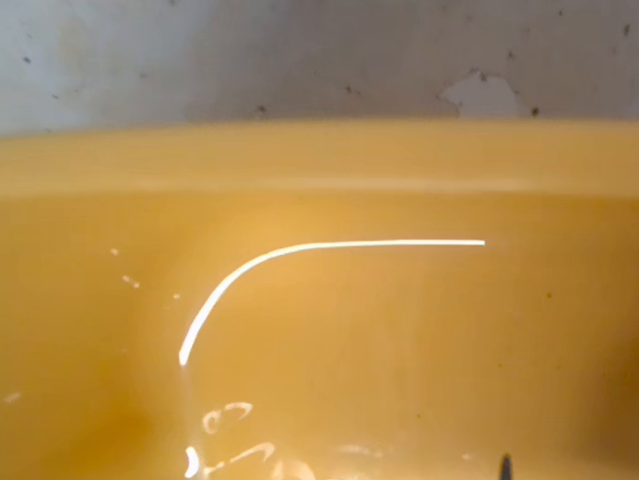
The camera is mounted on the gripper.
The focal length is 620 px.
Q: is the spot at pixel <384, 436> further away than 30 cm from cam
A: No
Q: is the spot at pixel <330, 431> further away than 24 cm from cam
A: No
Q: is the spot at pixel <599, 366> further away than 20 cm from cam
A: No
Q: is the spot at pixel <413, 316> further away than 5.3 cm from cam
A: Yes
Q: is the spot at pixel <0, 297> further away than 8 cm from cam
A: Yes
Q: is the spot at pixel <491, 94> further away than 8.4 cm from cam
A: Yes
